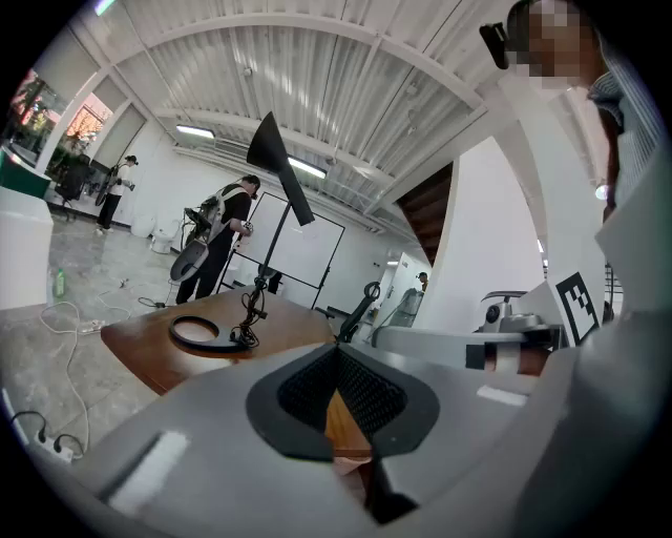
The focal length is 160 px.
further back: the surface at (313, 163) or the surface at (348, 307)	surface at (348, 307)
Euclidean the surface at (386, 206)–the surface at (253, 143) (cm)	307
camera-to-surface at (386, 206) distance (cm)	298
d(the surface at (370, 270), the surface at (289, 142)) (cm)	333
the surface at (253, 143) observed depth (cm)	30
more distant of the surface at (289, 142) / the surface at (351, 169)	surface at (351, 169)
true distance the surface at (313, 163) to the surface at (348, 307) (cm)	341
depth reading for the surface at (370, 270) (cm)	407
